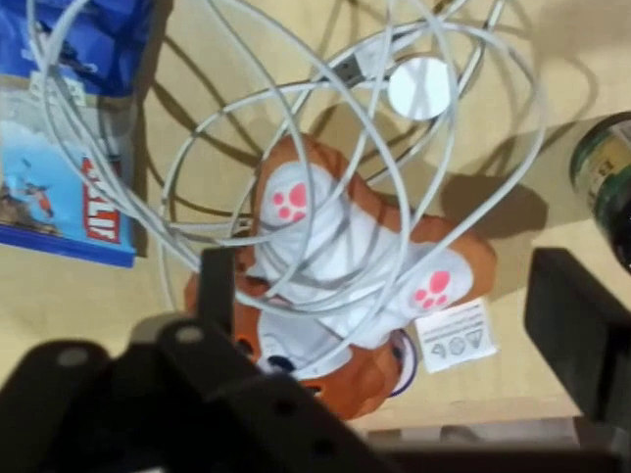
Question: At what distance from the camera does the spot at pixel (368,469) appear? (in centimeters)
Answer: approx. 8.4 centimeters

Question: farther from camera: the blue bar packet at (66,118) than the spot at pixel (214,290)? Reply YES or NO.
Answer: YES

Question: I'd like the distance from the camera to the round white puck at (418,88). (in centimeters)
Answer: approx. 31.2 centimeters

Question: Has the spot at pixel (358,259) got more than 20 centimeters of space between it and the camera? Reply YES or NO.
Answer: YES

Question: Which is the more distant of the spot at pixel (106,193) and the spot at pixel (476,379)?
Answer: the spot at pixel (476,379)

Question: How far away does the spot at pixel (320,274) sit from the point where this was shot? (in centimeters)
Answer: approx. 29.2 centimeters

Question: How far is the round white puck at (418,88) from the blue bar packet at (66,118)? (in centimeters)
Answer: approx. 15.4 centimeters

